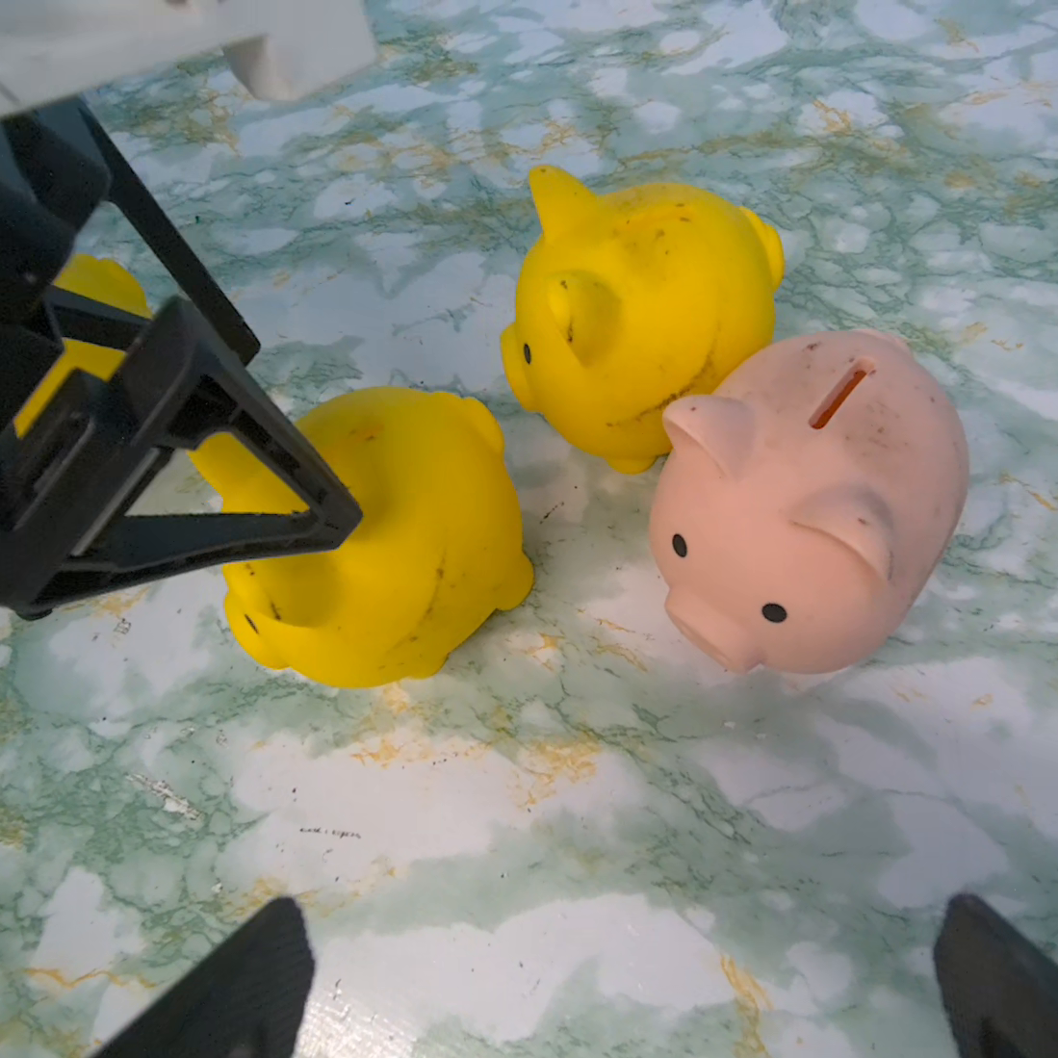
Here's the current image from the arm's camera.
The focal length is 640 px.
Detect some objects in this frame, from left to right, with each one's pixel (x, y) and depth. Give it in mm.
- yellow piggy bank: [435, 549], 230 mm
- yellow piggy bank: [632, 302], 240 mm
- pink piggy bank: [803, 505], 187 mm

